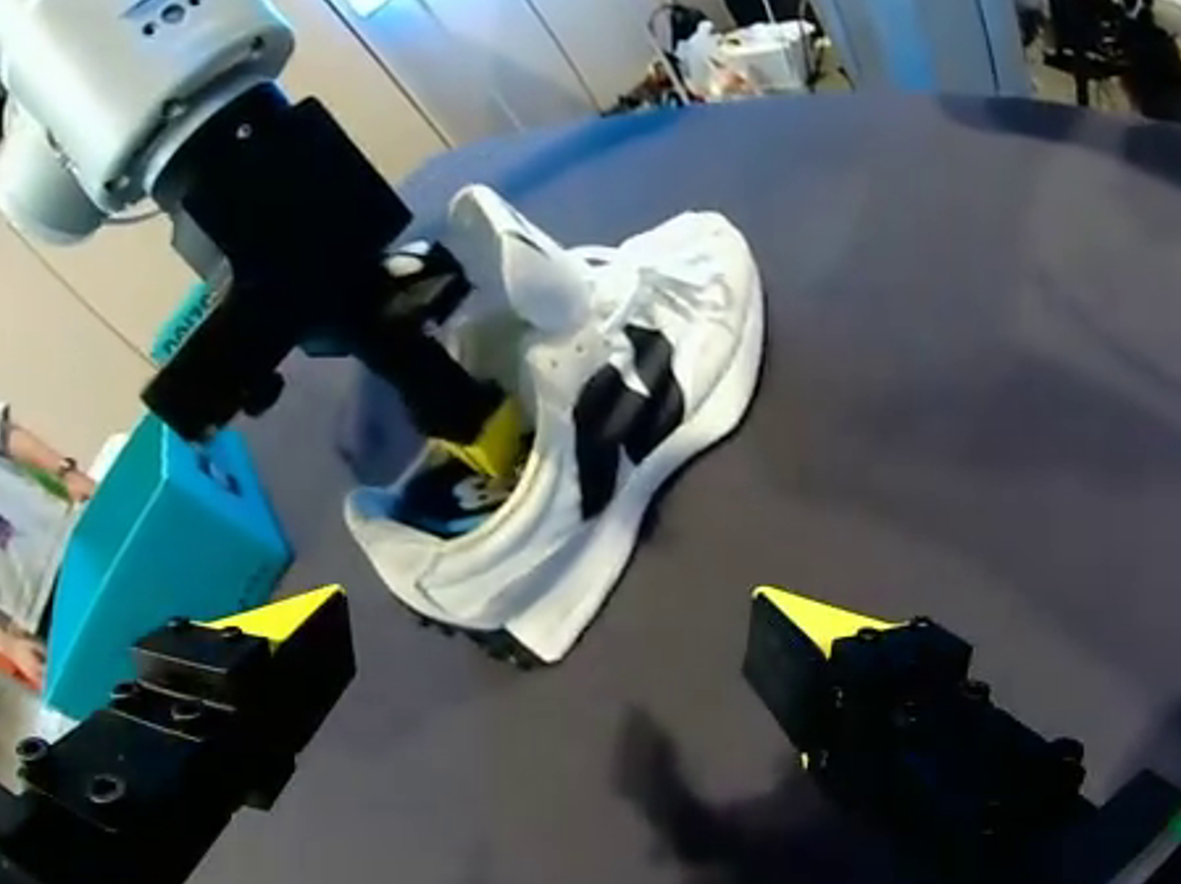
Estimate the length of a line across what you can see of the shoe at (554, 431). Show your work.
Actual size: about 20.2 cm
Edges: (484, 631), (621, 244)
Size in pixels = sqrt((621 - 484)^2 + (631 - 244)^2) = 411 px
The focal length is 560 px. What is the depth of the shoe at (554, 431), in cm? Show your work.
Distance from the camera = focal length * actual size / size in pixels = 560 * 20.2 / 411 = 27.5 cm
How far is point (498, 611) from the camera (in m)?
0.237
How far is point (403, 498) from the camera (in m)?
0.248
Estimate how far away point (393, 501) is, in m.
0.244
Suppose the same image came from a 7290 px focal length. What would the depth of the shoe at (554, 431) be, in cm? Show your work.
Distance from the camera = focal length * actual size / size in pixels = 7290 * 20.2 / 411 = 358.3 cm
